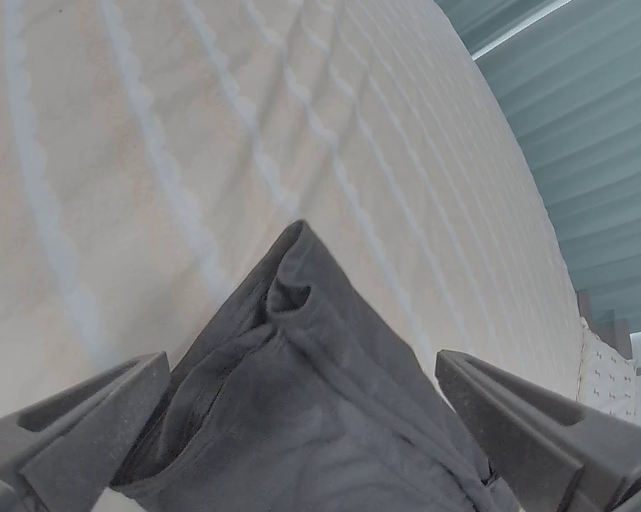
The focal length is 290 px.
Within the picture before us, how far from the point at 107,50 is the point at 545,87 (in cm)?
163.6

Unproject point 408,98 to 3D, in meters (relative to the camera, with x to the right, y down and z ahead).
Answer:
(0.141, -0.242, 0.405)

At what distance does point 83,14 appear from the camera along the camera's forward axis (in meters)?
0.130

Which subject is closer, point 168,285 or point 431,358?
point 168,285

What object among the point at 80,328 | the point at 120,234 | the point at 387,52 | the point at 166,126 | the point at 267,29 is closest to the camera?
the point at 80,328

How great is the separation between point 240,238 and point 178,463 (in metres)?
0.140

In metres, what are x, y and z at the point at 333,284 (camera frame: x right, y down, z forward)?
(0.010, 0.022, 0.226)

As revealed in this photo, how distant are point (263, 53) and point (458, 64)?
0.790 meters

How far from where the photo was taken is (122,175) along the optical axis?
5.77 inches

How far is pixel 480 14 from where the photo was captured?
3.328 ft

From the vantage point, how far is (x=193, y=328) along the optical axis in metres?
0.159

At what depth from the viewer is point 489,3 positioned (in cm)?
95.8

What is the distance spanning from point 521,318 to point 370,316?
466 mm

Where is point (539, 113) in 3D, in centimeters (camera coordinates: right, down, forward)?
(107.5, -64.6, 111.7)

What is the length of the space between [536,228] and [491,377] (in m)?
0.980

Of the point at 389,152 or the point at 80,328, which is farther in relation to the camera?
the point at 389,152

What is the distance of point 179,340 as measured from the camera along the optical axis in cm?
15.2

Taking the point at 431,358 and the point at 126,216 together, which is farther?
the point at 431,358

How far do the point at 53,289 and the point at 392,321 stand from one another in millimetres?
258

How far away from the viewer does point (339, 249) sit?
0.802 ft

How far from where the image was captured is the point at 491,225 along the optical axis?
503 mm

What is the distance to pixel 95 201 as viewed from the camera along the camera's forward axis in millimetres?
135

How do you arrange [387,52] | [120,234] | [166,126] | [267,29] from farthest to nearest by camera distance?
[387,52] > [267,29] > [166,126] > [120,234]
